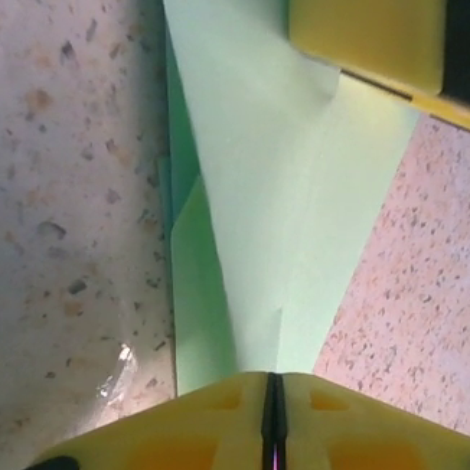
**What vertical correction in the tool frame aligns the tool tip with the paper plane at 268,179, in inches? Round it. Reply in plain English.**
Looks like 1 inch up.

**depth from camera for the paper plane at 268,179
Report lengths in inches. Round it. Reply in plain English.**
Looks like 5 inches.

